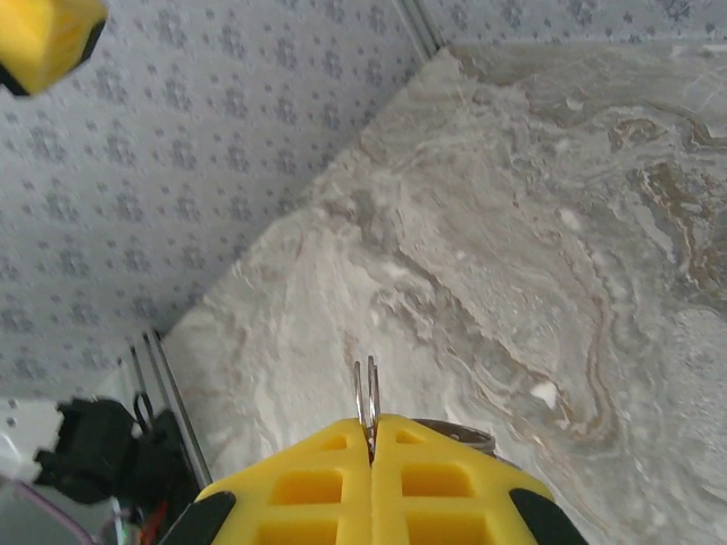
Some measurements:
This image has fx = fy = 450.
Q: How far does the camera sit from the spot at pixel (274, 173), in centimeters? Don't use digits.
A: seventy-eight centimetres
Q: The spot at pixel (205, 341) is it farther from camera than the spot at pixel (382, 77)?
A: no
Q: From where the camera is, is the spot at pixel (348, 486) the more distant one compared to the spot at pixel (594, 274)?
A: no
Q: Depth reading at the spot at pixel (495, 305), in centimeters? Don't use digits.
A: forty-two centimetres
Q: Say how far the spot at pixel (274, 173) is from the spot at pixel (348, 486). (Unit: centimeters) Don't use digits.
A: seventy-six centimetres
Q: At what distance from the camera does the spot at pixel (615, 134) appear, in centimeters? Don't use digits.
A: forty-seven centimetres
